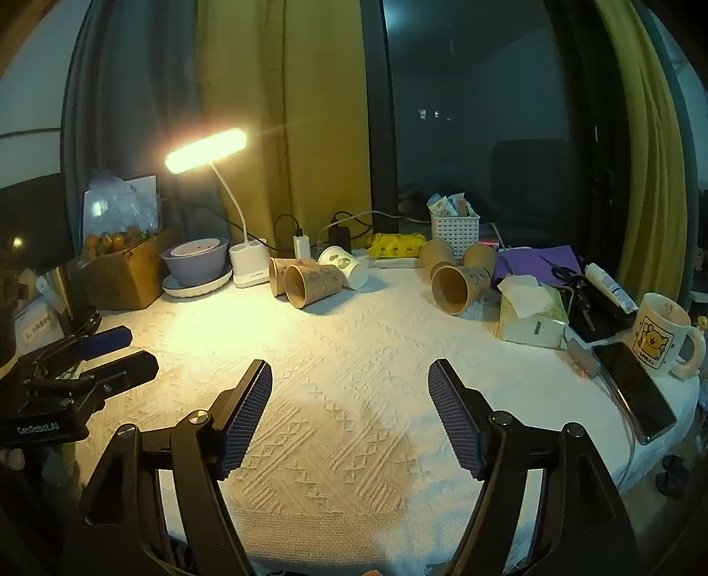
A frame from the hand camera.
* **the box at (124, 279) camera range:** 16.6 inches
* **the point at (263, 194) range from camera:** 21.7 inches
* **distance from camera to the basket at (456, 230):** 20.7 inches
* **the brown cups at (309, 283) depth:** 17.0 inches
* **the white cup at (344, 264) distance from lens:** 19.6 inches
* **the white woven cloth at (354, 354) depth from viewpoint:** 13.1 inches
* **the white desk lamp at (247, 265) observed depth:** 22.4 inches
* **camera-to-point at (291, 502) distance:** 6.4 inches
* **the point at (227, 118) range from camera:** 18.3 inches
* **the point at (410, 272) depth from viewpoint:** 22.0 inches
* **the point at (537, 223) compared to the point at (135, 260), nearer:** The point at (135, 260)
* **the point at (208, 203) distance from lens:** 22.3 inches
